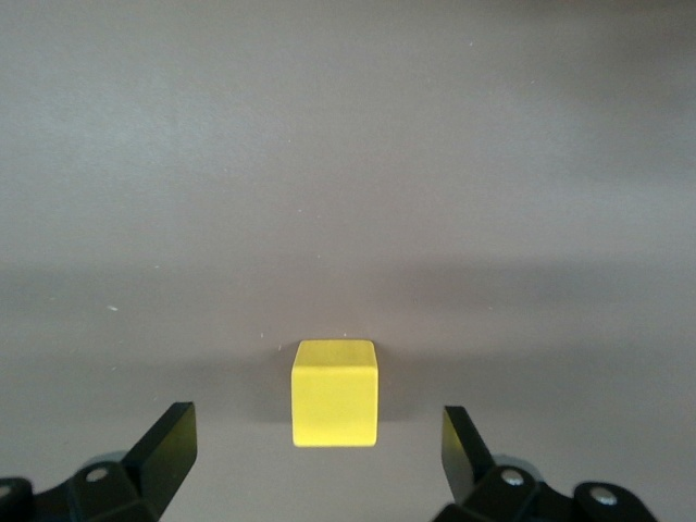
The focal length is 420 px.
**is the point at (148, 57) further away than 40 centimeters from cam
True or false?**
false

**How far is the small bright yellow cube block located at (334, 394) to the point at (475, 88), in cm?**
20.5 centimeters

**Which is nearest the camera out of the point at (475, 88) and the point at (173, 411)?**
the point at (173, 411)

**distance camera the point at (126, 183)
Use cm.**
26.9 centimeters

**What's the depth of the small bright yellow cube block located at (334, 394) in this frame, in cm?**
24.0 centimeters

**What depth does the camera see the point at (460, 212) at, in cm?**
27.5 centimeters

**More than 60 centimeters between the camera and the point at (605, 53)? True or false?**
false

